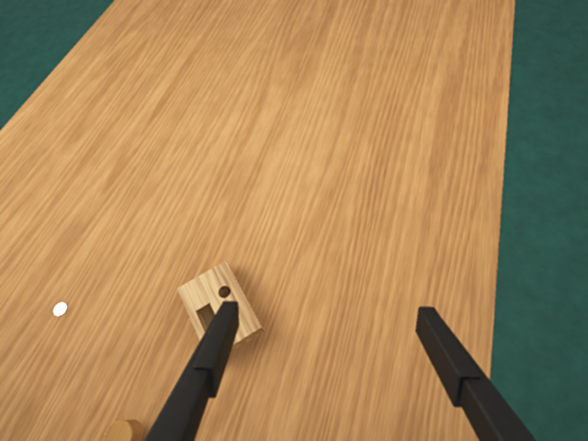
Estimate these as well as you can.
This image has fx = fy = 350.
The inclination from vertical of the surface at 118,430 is 90 deg.
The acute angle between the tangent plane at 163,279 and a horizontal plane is 0 deg.
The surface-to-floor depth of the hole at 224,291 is 2.1 centimetres.
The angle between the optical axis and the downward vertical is 28 deg.
